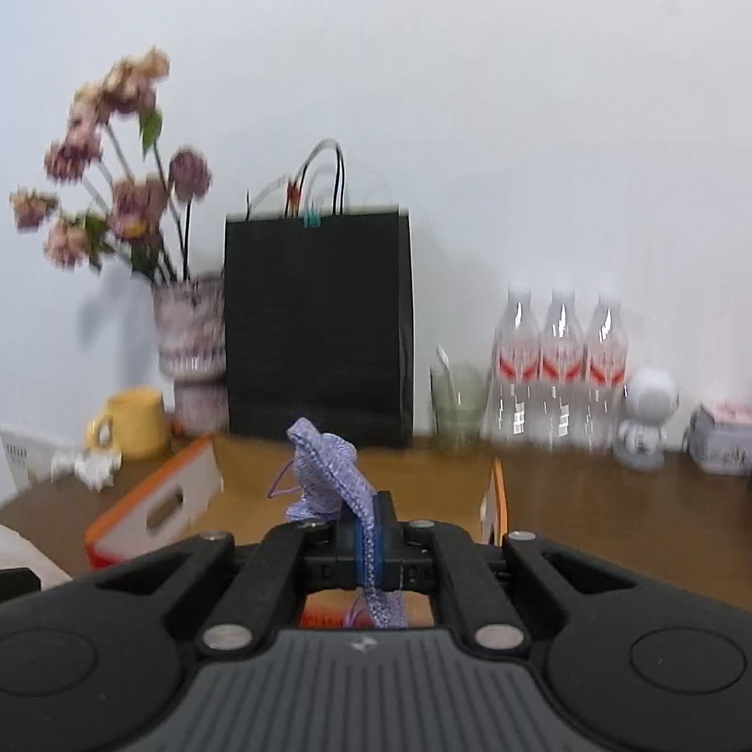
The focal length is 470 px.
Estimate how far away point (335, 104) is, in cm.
58.7
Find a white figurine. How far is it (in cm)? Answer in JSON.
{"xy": [649, 393], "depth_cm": 53.2}
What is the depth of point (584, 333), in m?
0.577
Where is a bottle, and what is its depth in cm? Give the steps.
Location: (518, 334)
Edge pixels: (492, 364), (539, 367)
Size in the image = sqrt((539 - 492)^2 + (367 - 364)^2) = 47 px
Actual size ≈ 6.3 cm
Distance from the camera = focal length * actual size / size in the image = 470 * 6.3 / 47 = 63.0 cm
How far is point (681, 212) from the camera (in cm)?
50.0
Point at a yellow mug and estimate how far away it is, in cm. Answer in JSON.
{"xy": [134, 419], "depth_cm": 61.0}
